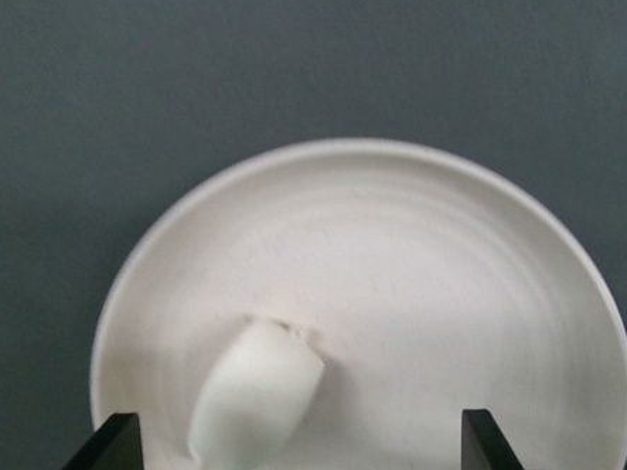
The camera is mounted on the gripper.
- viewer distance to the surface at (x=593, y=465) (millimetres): 197
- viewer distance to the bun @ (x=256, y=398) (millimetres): 225
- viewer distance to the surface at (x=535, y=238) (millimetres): 190
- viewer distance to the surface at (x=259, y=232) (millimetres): 212
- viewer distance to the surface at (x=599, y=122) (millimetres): 200
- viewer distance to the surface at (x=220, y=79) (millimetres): 212
